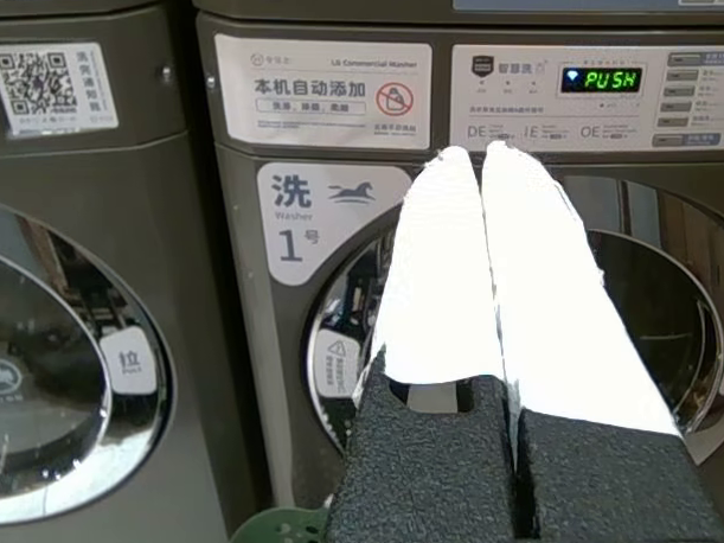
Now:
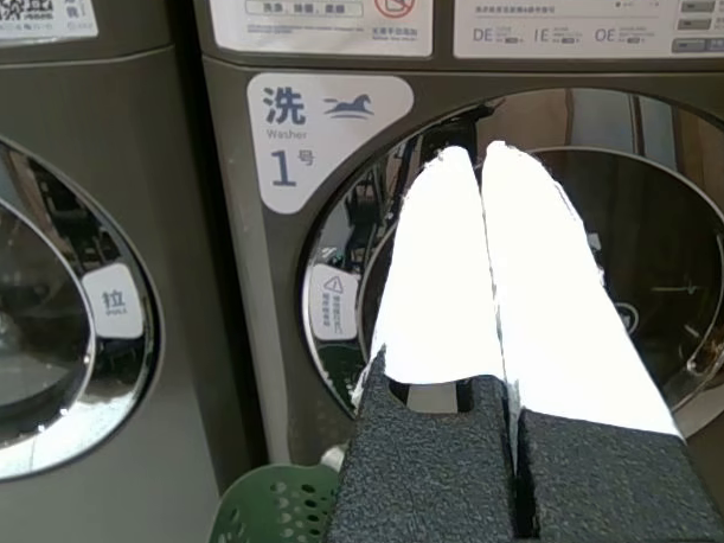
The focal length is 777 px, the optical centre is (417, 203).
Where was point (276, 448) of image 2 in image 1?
[281, 493]
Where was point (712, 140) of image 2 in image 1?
[691, 221]
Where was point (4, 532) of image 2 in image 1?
out of view
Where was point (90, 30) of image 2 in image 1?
[111, 122]
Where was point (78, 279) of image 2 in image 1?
[96, 341]
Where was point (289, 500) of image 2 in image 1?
[293, 540]
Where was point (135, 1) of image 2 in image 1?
[152, 95]
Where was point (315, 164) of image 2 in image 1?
[320, 242]
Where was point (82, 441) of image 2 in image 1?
[96, 487]
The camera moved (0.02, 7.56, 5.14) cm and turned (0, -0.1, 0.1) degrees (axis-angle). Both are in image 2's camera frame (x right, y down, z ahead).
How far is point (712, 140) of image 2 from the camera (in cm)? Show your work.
Match in image 1: (691, 221)
Lens distortion: small
Without the rotation = (691, 221) rotated by (0, 0.1, -0.1) degrees = (693, 221)
Disparity in y = 221 - 140 = 81 px
Pixels from centre = 221 - 203 = 18 px
Depth = (focal length · move down - pixels from centre · move ahead) / disparity = (777 · 7.56 - 18 · 5.14) / 81 = (5874.12 - 92.52) / 81 = 5781.6 / 81 = 71.4 cm
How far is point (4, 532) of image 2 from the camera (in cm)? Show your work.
Match in image 1: out of view, so can't triangulate
Estimated depth ≈ 104.1 cm
